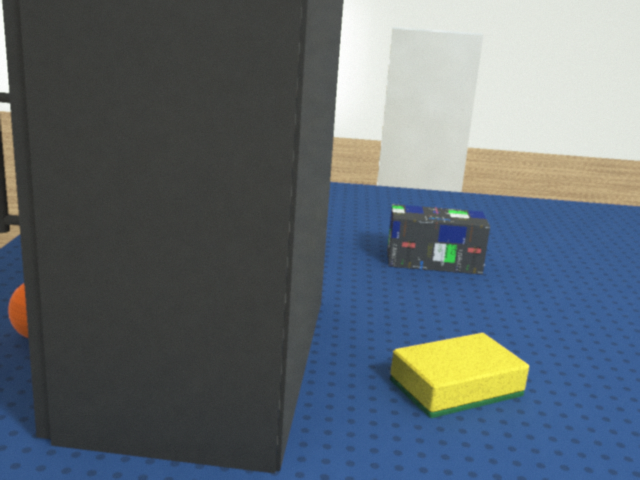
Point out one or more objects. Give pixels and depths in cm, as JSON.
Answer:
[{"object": "sponge", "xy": [458, 374], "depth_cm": 67.1}]

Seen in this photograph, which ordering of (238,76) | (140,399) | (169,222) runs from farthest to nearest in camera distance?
(140,399), (169,222), (238,76)

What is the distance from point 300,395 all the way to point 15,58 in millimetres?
383

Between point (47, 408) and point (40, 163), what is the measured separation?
20.5 cm

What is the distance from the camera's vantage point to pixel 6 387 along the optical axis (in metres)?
0.663

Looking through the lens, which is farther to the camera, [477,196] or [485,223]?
[477,196]

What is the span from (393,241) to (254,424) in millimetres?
478

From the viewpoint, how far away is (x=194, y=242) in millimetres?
514

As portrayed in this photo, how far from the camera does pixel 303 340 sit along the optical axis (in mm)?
675

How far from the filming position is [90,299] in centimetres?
53.8

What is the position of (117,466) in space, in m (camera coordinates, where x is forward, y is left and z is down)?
(0.570, 0.160, 0.179)

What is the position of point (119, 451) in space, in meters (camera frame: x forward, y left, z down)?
(0.583, 0.162, 0.171)

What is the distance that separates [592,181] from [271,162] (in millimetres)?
4509

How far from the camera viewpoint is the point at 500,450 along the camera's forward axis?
2.045 feet

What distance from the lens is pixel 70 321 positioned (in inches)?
21.52

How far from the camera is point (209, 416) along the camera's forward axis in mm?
562

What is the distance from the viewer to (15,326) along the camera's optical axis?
28.59 inches

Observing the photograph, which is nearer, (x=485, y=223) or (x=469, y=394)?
(x=469, y=394)
